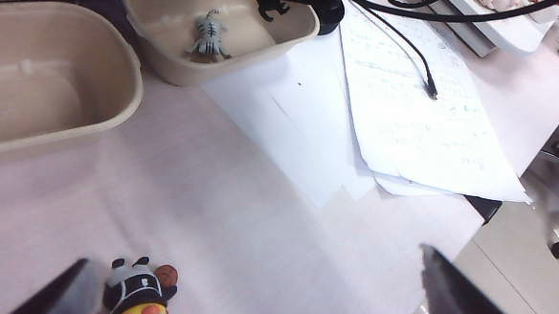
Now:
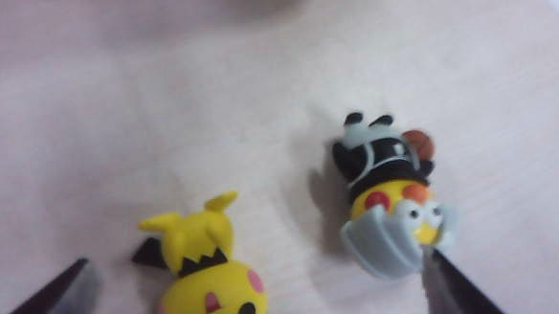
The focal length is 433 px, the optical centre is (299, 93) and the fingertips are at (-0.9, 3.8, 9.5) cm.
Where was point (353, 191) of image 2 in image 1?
out of view
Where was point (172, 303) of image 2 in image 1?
out of view
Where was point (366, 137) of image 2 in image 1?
[125, 275]
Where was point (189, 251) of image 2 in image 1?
out of view
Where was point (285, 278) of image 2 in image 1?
out of view
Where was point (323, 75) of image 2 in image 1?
[100, 231]
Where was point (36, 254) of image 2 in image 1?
out of view
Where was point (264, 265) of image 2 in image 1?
out of view
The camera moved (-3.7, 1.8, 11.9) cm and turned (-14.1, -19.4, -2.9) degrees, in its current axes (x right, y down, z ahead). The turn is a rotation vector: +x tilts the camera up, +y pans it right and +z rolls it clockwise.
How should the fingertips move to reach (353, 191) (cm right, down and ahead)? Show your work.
Same point in image 1: out of view, so can't triangulate
Depth ~ 16.1 cm
Right of the camera = (x - centre x) * depth / focal length = (353 - 299) * 16.1 / 433 = 2.0 cm
Down from the camera = (y - centre y) * depth / focal length = (191 - 93) * 16.1 / 433 = 3.6 cm
From the fingertips = (right, down, depth) - fingertips = (2.0, 3.6, 16.1) - (-0.9, 3.8, 9.5) = (2.9, -0.2, 6.6) cm
Between the fingers? no
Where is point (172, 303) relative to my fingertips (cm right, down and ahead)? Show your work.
Same point in image 1: out of view, so can't triangulate
Depth ~ 13.0 cm
Right of the camera = (x - centre x) * depth / focal length = (172 - 299) * 13.0 / 433 = -3.8 cm
Down from the camera = (y - centre y) * depth / focal length = (303 - 93) * 13.0 / 433 = 6.3 cm
From the fingertips = (right, down, depth) - fingertips = (-3.8, 6.3, 13.0) - (-0.9, 3.8, 9.5) = (-2.9, 2.5, 3.5) cm
Between the fingers? no
